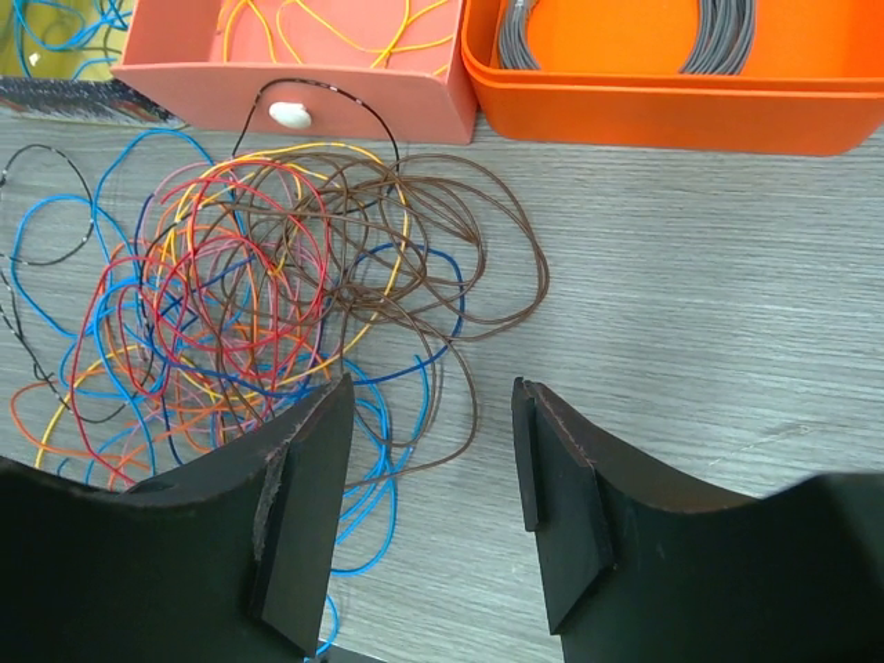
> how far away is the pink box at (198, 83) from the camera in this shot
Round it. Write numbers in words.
eleven inches
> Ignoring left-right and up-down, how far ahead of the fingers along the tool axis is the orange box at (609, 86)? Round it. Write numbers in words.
five inches
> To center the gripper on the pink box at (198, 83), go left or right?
left
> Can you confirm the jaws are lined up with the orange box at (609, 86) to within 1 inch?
no
